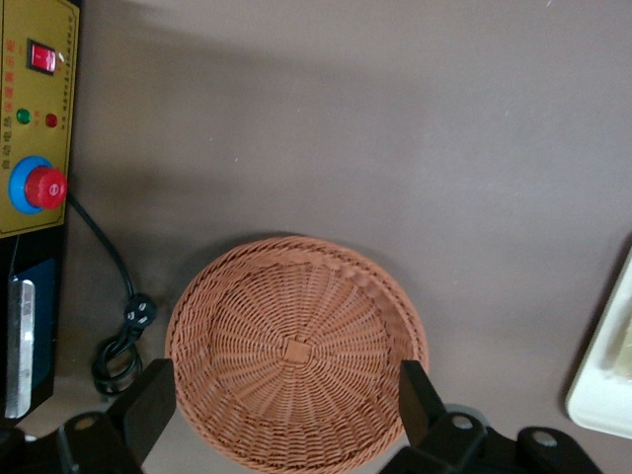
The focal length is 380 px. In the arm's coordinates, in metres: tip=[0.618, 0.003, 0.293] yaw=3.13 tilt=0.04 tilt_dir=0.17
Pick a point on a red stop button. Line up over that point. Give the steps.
Red stop button: at (45, 188)
Going straight down, the gripper lands at: (314, 252)
Gap right in the image ≈ -0.257 m
Gap up in the image ≈ 0.070 m
Image right, in the arm's axes = (cos(yaw), sin(yaw)) = (cos(3.13), sin(3.13)) = (-1.000, 0.012)
Image up, in the arm's axes = (-sin(yaw), cos(yaw)) = (-0.012, -1.000)
Move = gap right × image right + gap up × image up = -0.257 × (-1.000, 0.012) + 0.070 × (-0.012, -1.000) = (0.256, -0.073) m
Goal = tip + move = (0.618, 0.003) + (0.256, -0.073) = (0.874, -0.070) m
Length of the move = √(0.256² + (-0.073)²) = 0.266 m
Lined up to begin with (within 0.02 m)? 0.266 ≥ 0.02, so no
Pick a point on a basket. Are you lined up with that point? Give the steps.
Basket: at (296, 355)
Going straight down, the gripper lands at: (314, 252)
Gap right in the image ≈ -0.025 m
Gap up in the image ≈ -0.136 m
Image right, in the arm's axes = (cos(yaw), sin(yaw)) = (cos(3.13), sin(3.13)) = (-1.000, 0.012)
Image up, in the arm's axes = (-sin(yaw), cos(yaw)) = (-0.012, -1.000)
Move = gap right × image right + gap up × image up = -0.025 × (-1.000, 0.012) + (-0.136) × (-0.012, -1.000) = (0.027, 0.136) m
Goal = tip + move = (0.618, 0.003) + (0.027, 0.136) = (0.645, 0.139) m
Length of the move = √(0.027² + 0.136²) = 0.139 m
Lined up (within 0.02 m)? 0.139 ≥ 0.02, so no
